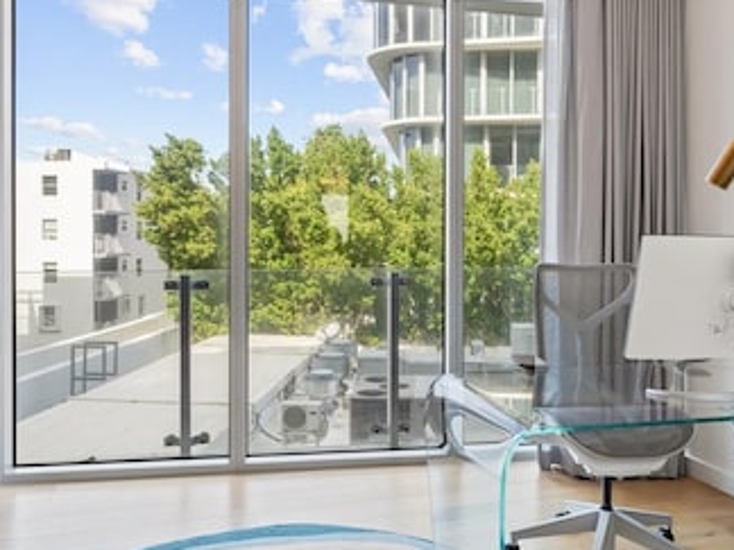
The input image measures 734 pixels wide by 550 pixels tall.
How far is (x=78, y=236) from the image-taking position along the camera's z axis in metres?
3.99

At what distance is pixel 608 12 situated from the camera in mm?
3924

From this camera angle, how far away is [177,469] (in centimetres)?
400

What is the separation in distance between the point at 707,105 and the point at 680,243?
2.06m

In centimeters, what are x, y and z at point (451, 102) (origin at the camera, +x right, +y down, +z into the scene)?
(44, -88, 417)

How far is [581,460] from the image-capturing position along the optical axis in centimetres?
270

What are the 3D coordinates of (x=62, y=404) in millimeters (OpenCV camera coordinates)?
(-1449, 616, 4057)

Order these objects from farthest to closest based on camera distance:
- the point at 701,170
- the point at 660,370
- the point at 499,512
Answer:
the point at 701,170, the point at 660,370, the point at 499,512

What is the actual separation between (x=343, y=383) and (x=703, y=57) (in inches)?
94.7

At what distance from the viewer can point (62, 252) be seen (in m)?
3.98

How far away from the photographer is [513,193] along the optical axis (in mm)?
4205

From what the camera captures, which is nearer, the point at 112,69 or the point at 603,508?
the point at 603,508

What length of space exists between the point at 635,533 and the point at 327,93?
2.50m

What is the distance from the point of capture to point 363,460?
4.16 meters

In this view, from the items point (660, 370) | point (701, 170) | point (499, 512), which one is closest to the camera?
point (499, 512)

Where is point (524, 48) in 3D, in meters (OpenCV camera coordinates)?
(0.82, -1.17, 4.19)

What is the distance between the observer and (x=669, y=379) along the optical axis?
2.36 m

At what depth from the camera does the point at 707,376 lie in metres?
2.38

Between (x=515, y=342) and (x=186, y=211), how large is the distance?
1.77 metres

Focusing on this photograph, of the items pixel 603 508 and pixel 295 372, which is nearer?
pixel 603 508

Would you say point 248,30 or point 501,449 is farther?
point 248,30

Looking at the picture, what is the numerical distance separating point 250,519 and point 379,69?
2.25 meters

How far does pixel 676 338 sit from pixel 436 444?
2.39 ft
